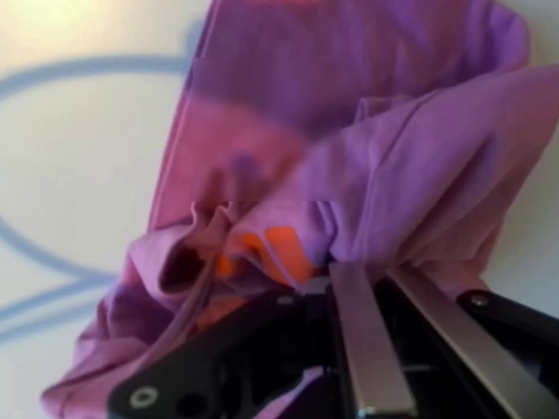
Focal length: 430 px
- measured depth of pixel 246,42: 0.16 m
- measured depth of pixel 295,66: 0.16 m
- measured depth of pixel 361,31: 0.16 m
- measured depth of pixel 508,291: 0.22 m
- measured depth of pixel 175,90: 0.19 m
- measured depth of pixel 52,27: 0.18 m
